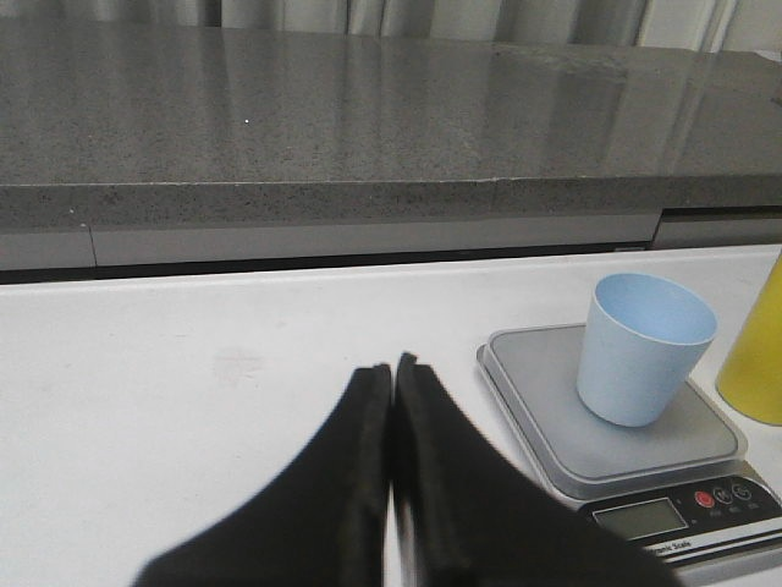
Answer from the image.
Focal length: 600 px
**If someone looks at this photo as it is, which side, left or right, should they search for the scale @ (672,486)?**
Right

**Would nudging the camera rightward bring the cup closer to the middle of the view?**
Yes

**For someone facing the lens head-on, which arm, right or left, could reach the cup without crossing their body?**
Left

**Relative to the scale @ (672,486), is steering to the right a move away from or toward it?**
Toward

